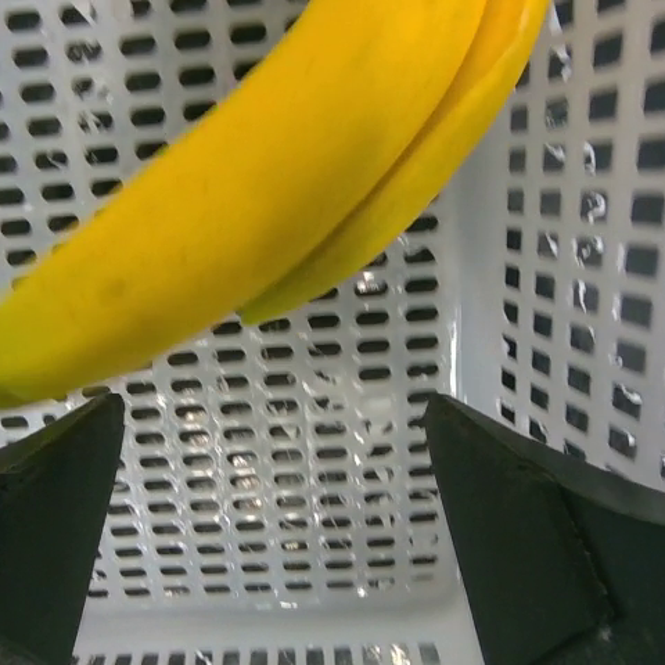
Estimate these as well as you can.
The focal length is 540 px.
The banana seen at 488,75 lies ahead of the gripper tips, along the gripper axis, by 1.0 in.
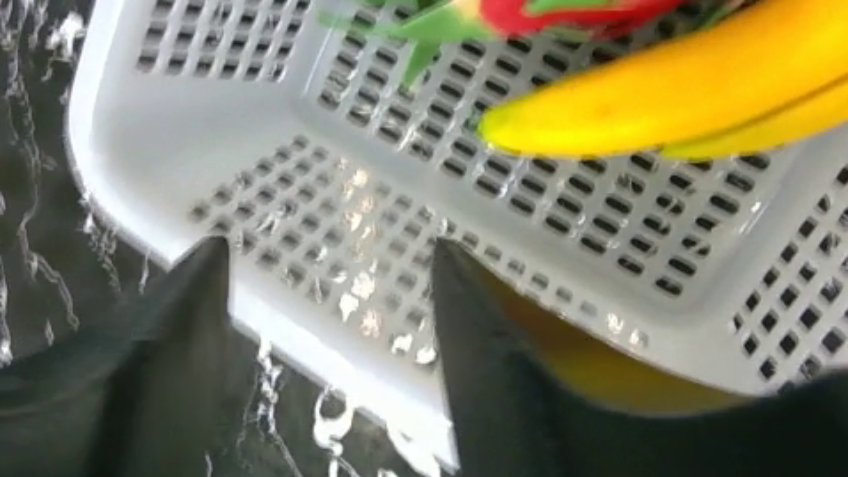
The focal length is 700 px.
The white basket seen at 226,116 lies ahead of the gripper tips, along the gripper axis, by 4.4 in.
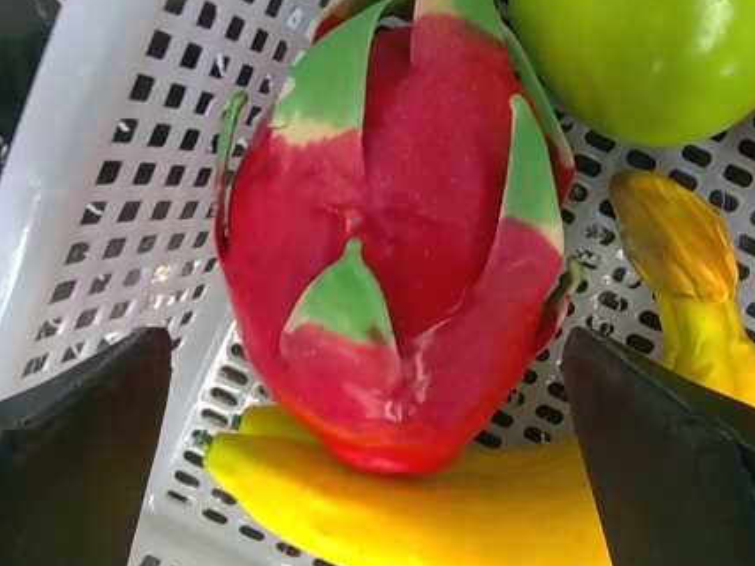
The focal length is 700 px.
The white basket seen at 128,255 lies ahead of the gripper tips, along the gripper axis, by 1.4 in.
